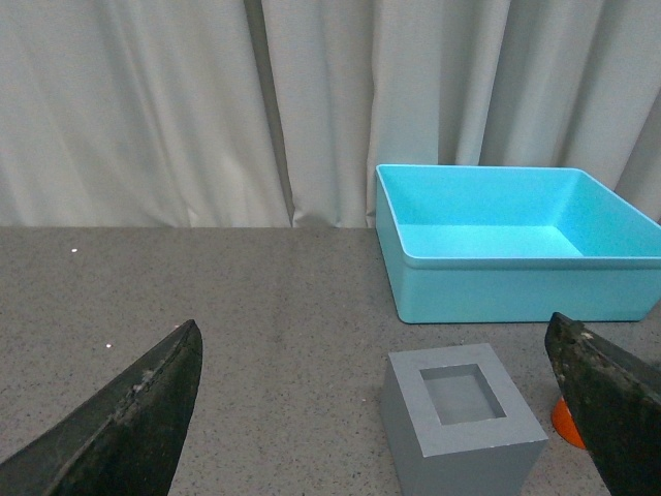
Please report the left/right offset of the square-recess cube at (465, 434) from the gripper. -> right 0.083 m
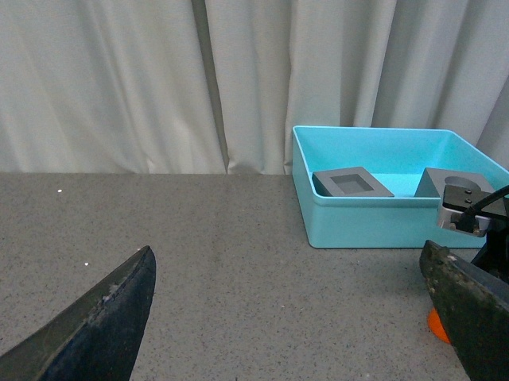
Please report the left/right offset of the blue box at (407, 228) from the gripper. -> right 0.213 m
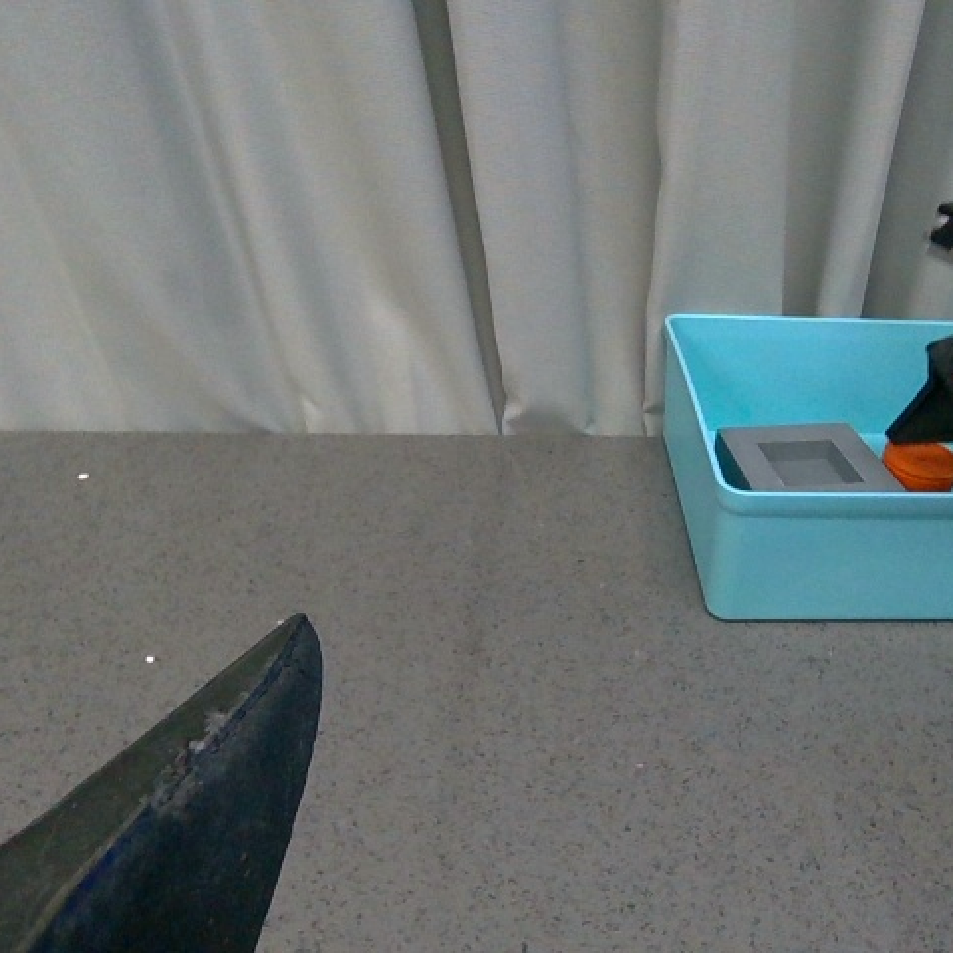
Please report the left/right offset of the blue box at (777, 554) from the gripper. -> right 0.108 m
